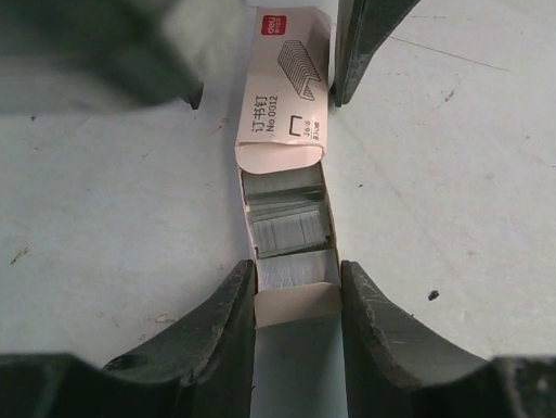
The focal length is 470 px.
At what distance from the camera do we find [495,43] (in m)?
0.184

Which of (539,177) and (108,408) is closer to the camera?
(108,408)

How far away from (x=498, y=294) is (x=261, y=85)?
104 millimetres

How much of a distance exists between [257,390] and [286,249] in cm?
4.4

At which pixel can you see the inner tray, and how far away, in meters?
(298, 304), 0.142 meters

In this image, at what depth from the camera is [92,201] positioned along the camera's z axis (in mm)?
168

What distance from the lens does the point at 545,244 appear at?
0.154 meters

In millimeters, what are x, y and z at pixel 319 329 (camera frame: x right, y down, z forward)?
(13, 39, 148)

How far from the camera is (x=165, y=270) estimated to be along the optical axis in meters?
0.157

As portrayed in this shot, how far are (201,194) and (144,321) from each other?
1.83 inches

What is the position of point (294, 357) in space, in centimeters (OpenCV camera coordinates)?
(0.5, 4.7, 14.5)

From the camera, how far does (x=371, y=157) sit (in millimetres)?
168

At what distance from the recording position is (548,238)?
0.154m

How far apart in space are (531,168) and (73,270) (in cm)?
16.4

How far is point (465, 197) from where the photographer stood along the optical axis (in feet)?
0.529

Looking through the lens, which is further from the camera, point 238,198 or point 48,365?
point 238,198

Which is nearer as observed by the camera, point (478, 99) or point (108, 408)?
point (108, 408)

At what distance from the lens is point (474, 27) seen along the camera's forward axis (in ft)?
0.613
